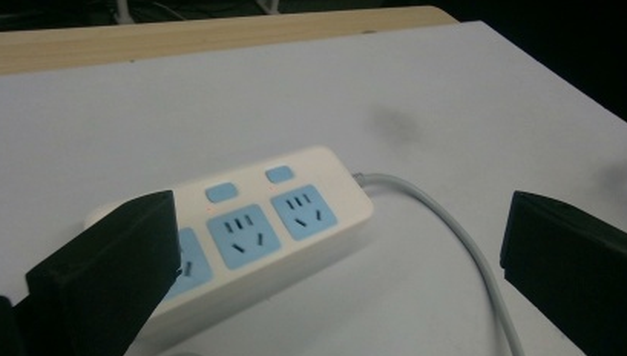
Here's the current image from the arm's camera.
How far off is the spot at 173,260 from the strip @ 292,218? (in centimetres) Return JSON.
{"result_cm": 12.8}

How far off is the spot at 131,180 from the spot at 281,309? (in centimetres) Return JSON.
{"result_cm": 13.6}

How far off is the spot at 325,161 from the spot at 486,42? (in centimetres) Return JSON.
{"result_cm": 45.7}

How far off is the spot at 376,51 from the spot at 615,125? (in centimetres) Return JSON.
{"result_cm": 36.4}

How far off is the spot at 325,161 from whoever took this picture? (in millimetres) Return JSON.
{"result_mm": 249}

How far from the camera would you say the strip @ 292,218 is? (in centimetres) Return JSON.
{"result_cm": 20.9}

